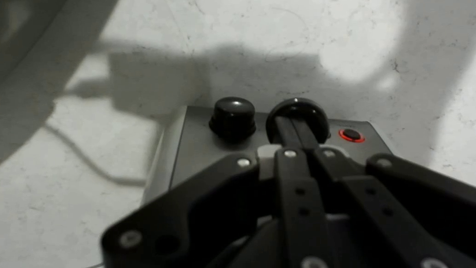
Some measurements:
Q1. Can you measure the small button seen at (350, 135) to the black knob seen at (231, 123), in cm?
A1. 7.8

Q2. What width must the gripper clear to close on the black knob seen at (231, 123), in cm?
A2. 2.7

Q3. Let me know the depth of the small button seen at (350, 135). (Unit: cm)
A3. 21.5

